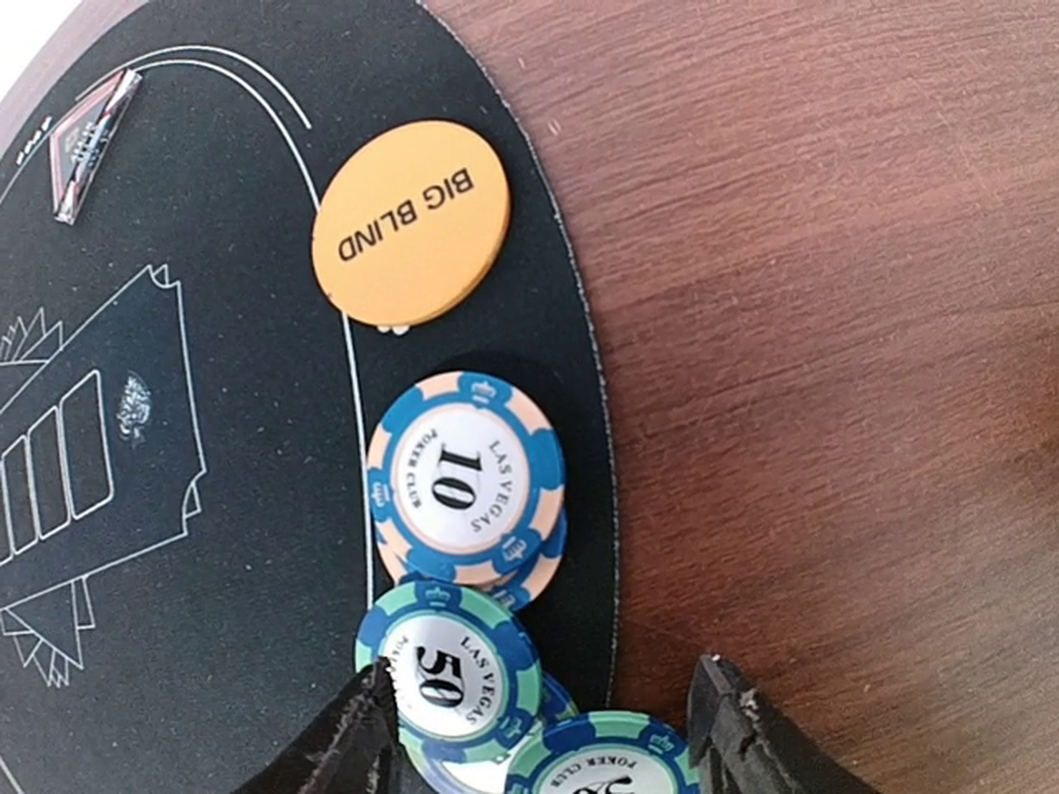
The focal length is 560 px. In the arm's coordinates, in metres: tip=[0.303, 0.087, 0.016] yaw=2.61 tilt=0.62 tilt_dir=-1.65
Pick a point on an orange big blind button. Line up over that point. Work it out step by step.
Orange big blind button: at (414, 219)
Where the gripper would land: (548, 691)
Gap right in the image ≈ -0.029 m
Gap up in the image ≈ 0.094 m
Image right, in the arm's axes = (cos(yaw), sin(yaw)) = (cos(2.61), sin(2.61)) = (-0.862, 0.507)
Image up, in the arm's axes = (-sin(yaw), cos(yaw)) = (-0.507, -0.862)
Move = gap right * image right + gap up * image up = -0.029 * (-0.862, 0.507) + 0.094 * (-0.507, -0.862) = (-0.023, -0.096) m
Goal = tip + move = (0.303, 0.087) + (-0.023, -0.096) = (0.280, -0.009) m
Distance to move = sqrt((-0.023)^2 + (-0.096)^2) = 0.099 m
Already lined up (within 0.02 m)? 0.099 >= 0.02, so no
